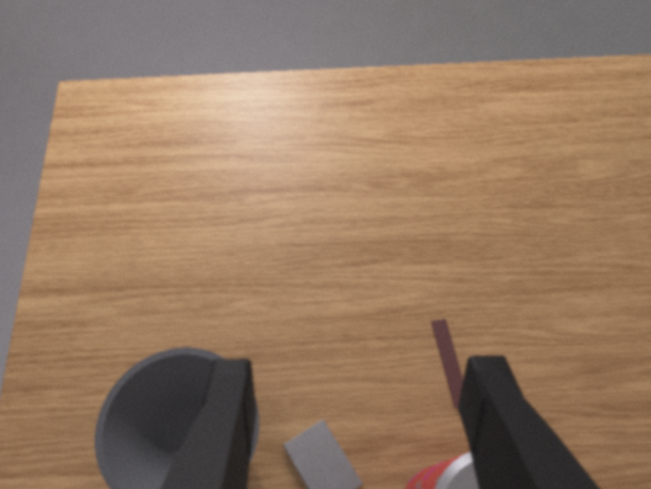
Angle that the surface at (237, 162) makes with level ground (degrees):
0
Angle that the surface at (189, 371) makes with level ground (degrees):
59
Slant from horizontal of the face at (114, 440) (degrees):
61
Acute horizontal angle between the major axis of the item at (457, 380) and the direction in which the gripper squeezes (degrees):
81
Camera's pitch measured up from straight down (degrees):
27
